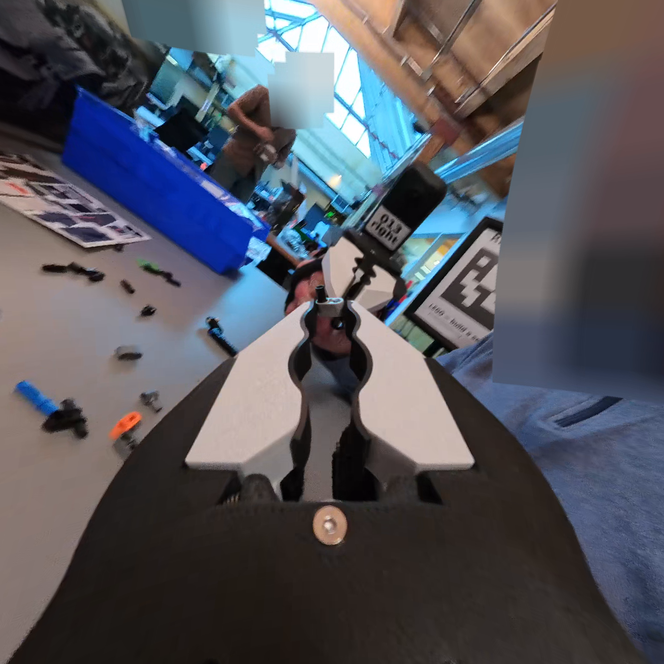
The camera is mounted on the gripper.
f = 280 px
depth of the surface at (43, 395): 5.9 inches.
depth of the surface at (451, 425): 2.8 inches.
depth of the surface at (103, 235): 12.5 inches.
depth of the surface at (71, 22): 14.5 inches.
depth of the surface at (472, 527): 1.9 inches.
